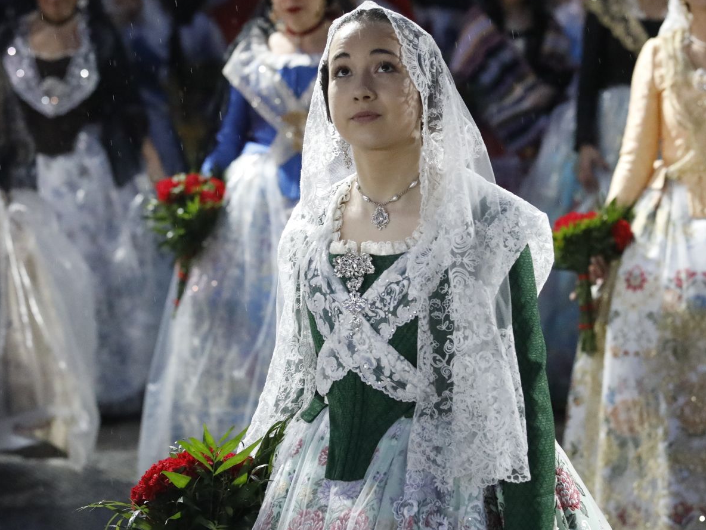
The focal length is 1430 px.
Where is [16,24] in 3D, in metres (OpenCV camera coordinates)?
(-1.79, -1.28, 7.65)

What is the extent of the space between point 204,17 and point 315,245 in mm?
6735

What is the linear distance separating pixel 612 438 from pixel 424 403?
7.11 feet

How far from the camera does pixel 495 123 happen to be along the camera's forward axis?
8071 mm

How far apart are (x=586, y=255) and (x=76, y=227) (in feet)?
11.6

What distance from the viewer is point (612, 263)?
4874mm

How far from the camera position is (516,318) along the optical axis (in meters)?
2.72

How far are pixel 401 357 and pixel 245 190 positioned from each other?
118 inches

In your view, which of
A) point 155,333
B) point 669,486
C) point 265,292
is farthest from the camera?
point 155,333

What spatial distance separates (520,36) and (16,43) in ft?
9.24

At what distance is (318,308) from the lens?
2.83 meters

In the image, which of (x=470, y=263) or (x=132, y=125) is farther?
(x=132, y=125)

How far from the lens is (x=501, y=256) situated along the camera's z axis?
8.84ft

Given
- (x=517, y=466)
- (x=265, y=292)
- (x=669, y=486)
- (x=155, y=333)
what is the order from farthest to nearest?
1. (x=155, y=333)
2. (x=265, y=292)
3. (x=669, y=486)
4. (x=517, y=466)

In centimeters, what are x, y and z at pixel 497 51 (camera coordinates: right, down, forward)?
(83, -123, 817)

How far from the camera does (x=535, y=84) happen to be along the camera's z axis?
8048 mm

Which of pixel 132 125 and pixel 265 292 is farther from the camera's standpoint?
pixel 132 125

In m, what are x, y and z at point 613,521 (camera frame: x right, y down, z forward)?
(0.86, 0.84, 4.72)

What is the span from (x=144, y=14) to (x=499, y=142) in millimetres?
2505

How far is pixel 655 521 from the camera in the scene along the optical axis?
15.1 ft

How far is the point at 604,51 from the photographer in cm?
648

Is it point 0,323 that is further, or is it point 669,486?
point 0,323

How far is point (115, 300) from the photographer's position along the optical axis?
754cm
